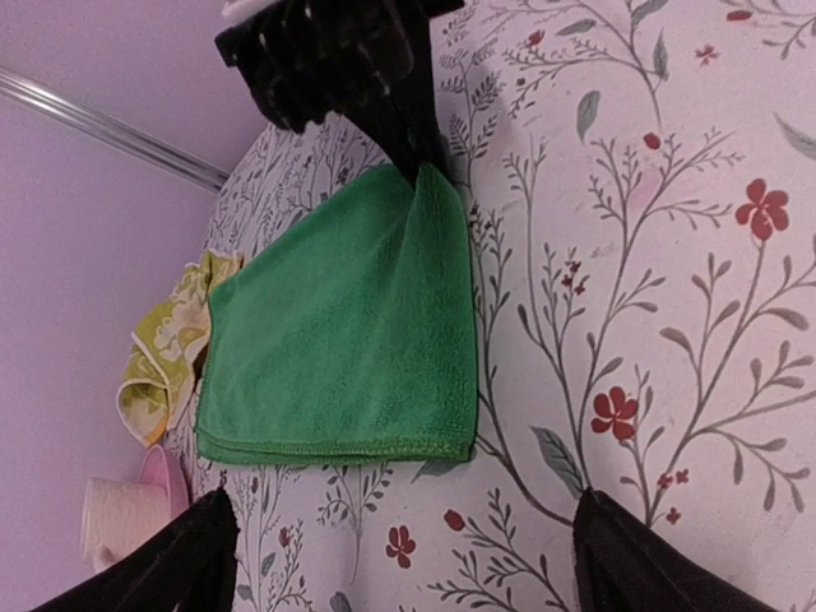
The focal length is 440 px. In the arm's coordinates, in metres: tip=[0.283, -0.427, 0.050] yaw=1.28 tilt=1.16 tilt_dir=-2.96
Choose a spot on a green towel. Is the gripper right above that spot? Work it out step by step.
Green towel: pixel (341, 362)
Going straight down, the gripper lands at: (514, 516)
Offset right in the picture: about -0.083 m
Offset up in the picture: about 0.073 m
Picture right, in the arm's axes = (cos(yaw), sin(yaw)) = (cos(1.28), sin(1.28)) = (0.287, 0.958)
Picture up, in the arm's axes = (-sin(yaw), cos(yaw)) = (-0.958, 0.287)
Move = offset right * picture right + offset up * picture up = -0.083 * (0.287, 0.958) + 0.073 * (-0.958, 0.287) = (-0.094, -0.059) m
New position = tip + move = (0.283, -0.427) + (-0.094, -0.059) = (0.189, -0.486) m
Length of the move = sqrt((-0.094)^2 + (-0.059)^2) = 0.111 m
Lined up (within 0.02 m)? 0.111 >= 0.02, so no
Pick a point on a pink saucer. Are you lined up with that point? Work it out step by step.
Pink saucer: pixel (154, 471)
Going straight down, the gripper lands at: (514, 516)
Offset right in the picture: about -0.424 m
Offset up in the picture: about 0.030 m
Picture right, in the arm's axes = (cos(yaw), sin(yaw)) = (cos(1.28), sin(1.28)) = (0.287, 0.958)
Picture up, in the arm's axes = (-sin(yaw), cos(yaw)) = (-0.958, 0.287)
Move = offset right * picture right + offset up * picture up = -0.424 * (0.287, 0.958) + 0.030 * (-0.958, 0.287) = (-0.150, -0.398) m
New position = tip + move = (0.283, -0.427) + (-0.150, -0.398) = (0.133, -0.825) m
Length of the move = sqrt((-0.150)^2 + (-0.398)^2) = 0.425 m
Lined up (within 0.02 m)? 0.425 >= 0.02, so no
